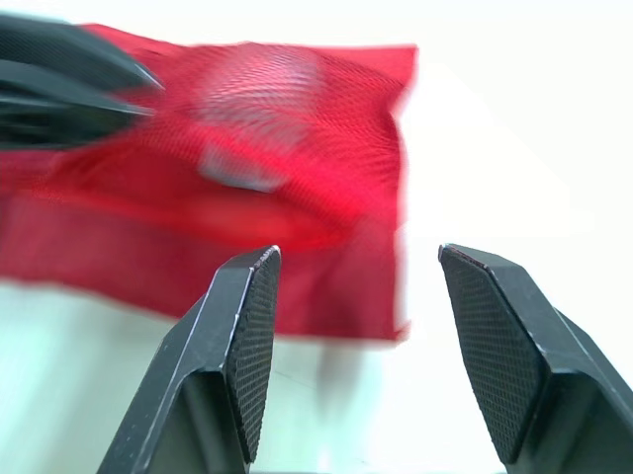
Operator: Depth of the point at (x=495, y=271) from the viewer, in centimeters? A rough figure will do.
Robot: 7 cm
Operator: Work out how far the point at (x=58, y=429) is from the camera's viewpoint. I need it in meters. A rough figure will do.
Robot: 0.12 m
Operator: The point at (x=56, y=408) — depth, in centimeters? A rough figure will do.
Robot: 12 cm
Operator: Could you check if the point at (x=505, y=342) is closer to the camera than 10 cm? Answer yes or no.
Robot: yes
